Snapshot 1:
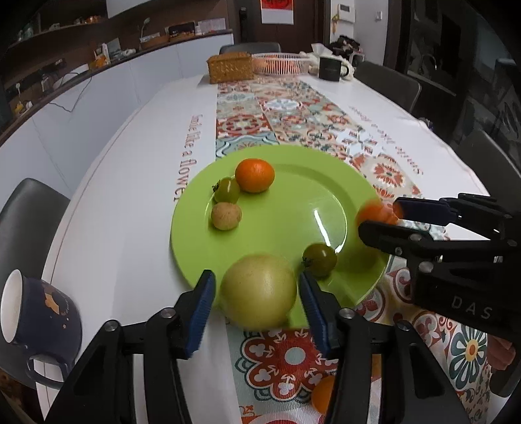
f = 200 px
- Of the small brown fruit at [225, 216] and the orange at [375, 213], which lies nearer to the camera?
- Between the small brown fruit at [225, 216] and the orange at [375, 213], the one more in the foreground is the orange.
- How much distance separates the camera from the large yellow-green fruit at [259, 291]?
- The distance from the camera to the large yellow-green fruit at [259, 291] is 9.2 centimetres.
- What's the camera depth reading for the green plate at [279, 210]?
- Looking through the camera, the green plate at [279, 210] is about 21.1 centimetres away.
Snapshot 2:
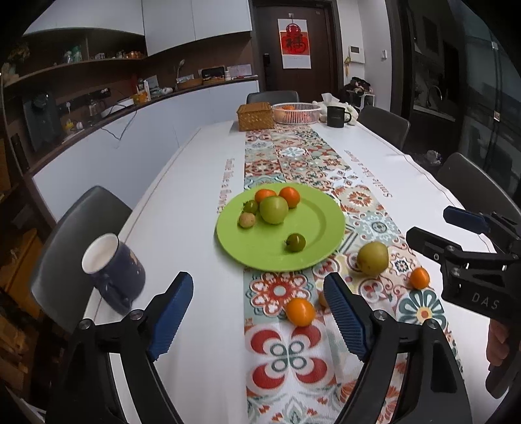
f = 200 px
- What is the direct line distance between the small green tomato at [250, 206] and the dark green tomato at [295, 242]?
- The distance of the small green tomato at [250, 206] from the dark green tomato at [295, 242] is about 11.3 centimetres.
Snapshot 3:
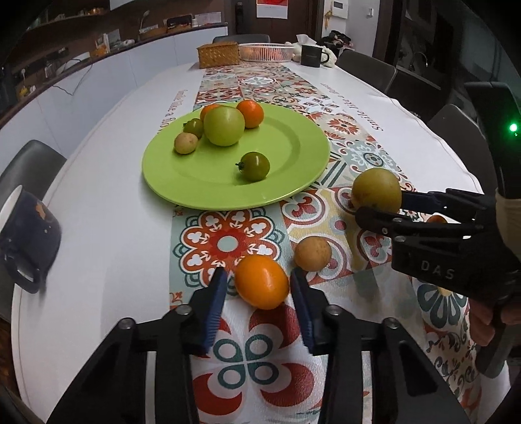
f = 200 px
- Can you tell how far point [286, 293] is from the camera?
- From where the picture was taken, point [286, 293] is about 11.9 centimetres away.
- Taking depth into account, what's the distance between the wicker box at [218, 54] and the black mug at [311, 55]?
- From the wicker box at [218, 54] to the black mug at [311, 55] it is 36.0 centimetres.
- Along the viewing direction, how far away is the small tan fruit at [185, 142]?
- From the viewpoint of this photo, the small tan fruit at [185, 142] is 20.3 centimetres away.
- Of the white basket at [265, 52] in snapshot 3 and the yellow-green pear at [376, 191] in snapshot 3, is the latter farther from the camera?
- no
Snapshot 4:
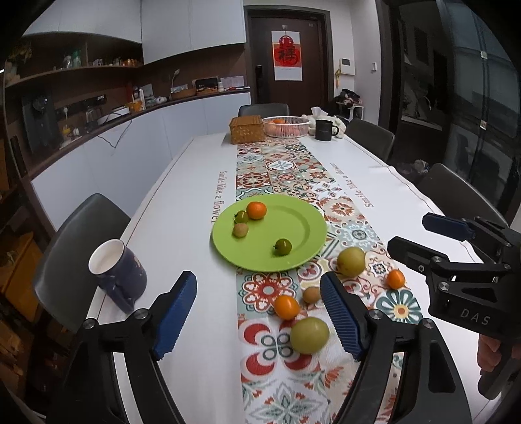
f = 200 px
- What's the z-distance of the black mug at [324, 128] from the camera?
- Relative to the camera, the black mug at [324, 128] sits at a depth of 83.8 centimetres.
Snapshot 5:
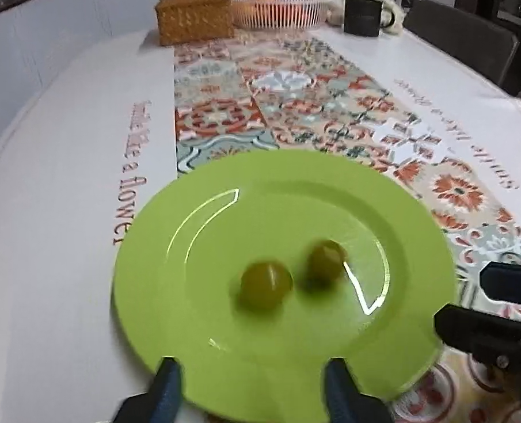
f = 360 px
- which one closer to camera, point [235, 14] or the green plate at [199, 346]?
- Comparing point [235, 14] with the green plate at [199, 346], the nearer to the camera is the green plate at [199, 346].
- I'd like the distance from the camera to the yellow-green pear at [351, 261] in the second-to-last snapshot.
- The distance between the lens and the yellow-green pear at [351, 261] in the second-to-last snapshot is 27.3 centimetres.
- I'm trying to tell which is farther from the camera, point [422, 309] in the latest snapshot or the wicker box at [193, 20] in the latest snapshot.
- Of point [422, 309] in the latest snapshot and the wicker box at [193, 20] in the latest snapshot, the one farther from the camera is the wicker box at [193, 20] in the latest snapshot.
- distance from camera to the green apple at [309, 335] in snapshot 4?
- The depth of the green apple at [309, 335] in snapshot 4 is 19.6 centimetres.
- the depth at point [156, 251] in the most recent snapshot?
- The camera's distance to point [156, 251] in the most recent snapshot comes out to 22.4 centimetres.
